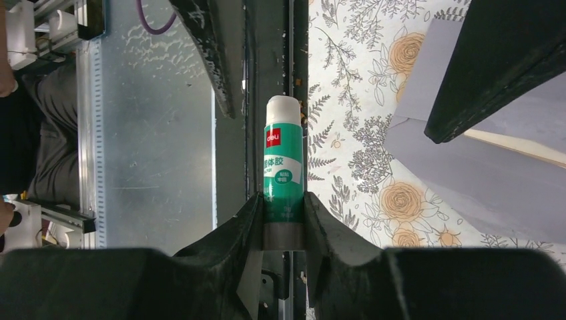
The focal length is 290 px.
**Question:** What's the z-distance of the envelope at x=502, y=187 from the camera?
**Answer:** 0.245 m.

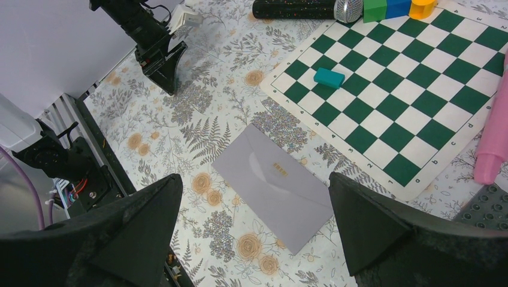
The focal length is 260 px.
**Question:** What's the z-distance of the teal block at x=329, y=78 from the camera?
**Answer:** 0.461 m.

